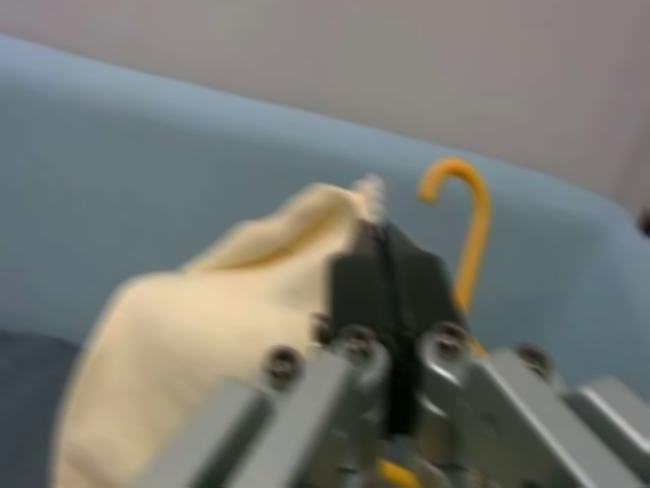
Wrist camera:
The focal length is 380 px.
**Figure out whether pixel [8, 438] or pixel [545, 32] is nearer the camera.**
Between pixel [545, 32] and pixel [8, 438], the one more in the foreground is pixel [8, 438].

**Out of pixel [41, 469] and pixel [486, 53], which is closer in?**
In the comparison between pixel [41, 469] and pixel [486, 53], the closer to the camera is pixel [41, 469].

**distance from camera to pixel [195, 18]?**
The distance between the lens and pixel [195, 18] is 70.8 cm.

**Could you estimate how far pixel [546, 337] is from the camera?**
From the lens, pixel [546, 337] is about 71.6 cm away.

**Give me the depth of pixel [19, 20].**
Relative to the camera, pixel [19, 20] sits at a depth of 69.7 cm.

